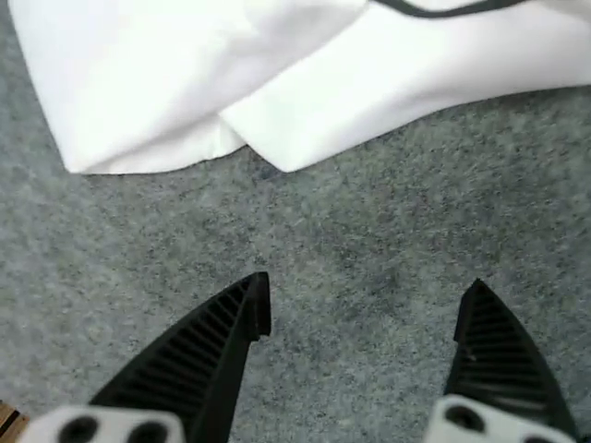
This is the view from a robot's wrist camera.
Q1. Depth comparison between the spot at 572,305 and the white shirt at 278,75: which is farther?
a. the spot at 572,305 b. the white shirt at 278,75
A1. a

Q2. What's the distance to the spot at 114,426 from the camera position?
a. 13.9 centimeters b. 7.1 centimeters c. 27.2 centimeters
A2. b

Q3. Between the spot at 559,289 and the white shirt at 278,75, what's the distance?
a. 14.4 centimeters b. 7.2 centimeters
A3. a

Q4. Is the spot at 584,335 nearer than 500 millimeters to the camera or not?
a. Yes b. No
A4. a

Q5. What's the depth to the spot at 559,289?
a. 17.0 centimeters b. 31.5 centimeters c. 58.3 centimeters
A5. a

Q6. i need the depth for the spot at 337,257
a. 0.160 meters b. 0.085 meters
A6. a

